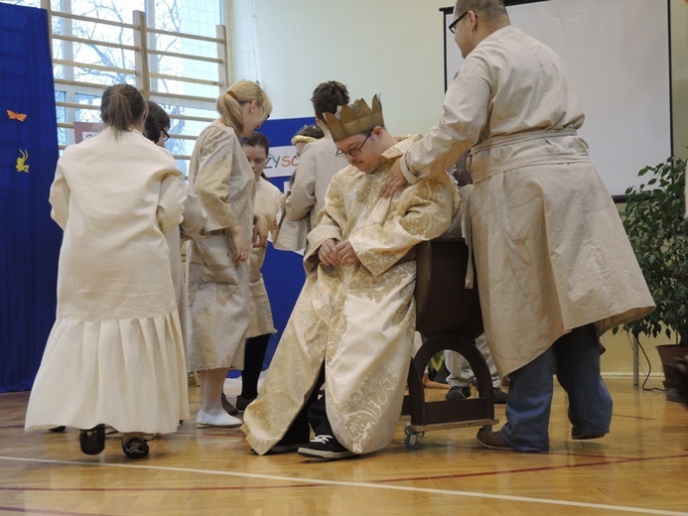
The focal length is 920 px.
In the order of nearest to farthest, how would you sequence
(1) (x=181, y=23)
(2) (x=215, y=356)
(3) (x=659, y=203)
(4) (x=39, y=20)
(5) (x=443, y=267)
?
(5) (x=443, y=267)
(2) (x=215, y=356)
(3) (x=659, y=203)
(4) (x=39, y=20)
(1) (x=181, y=23)

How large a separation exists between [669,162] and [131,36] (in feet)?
13.7

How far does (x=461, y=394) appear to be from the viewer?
4.42 metres

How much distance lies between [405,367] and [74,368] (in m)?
1.07

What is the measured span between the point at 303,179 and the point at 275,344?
8.72 feet

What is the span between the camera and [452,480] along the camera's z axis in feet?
7.93

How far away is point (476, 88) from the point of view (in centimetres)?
292

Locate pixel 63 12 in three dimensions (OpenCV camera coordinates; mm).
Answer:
(-2059, -1800, 6738)

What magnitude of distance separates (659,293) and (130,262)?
9.93 ft

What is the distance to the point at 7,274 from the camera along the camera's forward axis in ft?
19.4

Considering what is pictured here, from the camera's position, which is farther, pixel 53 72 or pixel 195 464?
pixel 53 72

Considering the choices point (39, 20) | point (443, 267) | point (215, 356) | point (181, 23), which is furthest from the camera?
point (181, 23)

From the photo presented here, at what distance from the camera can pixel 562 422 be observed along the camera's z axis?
3.72 m

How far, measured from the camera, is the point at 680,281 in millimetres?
4953

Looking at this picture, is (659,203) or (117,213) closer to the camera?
(117,213)

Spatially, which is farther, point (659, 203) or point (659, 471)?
point (659, 203)

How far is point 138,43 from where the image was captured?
7.10 metres

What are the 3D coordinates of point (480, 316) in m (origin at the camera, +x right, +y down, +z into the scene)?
(0.47, 0.20, 3.19)

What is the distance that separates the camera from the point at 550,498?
214 cm

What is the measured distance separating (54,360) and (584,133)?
13.0ft

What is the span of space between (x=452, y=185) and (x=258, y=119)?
1.25m

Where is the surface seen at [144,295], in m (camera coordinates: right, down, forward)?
(-0.66, 0.12, 3.05)

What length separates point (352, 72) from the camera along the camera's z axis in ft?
23.5
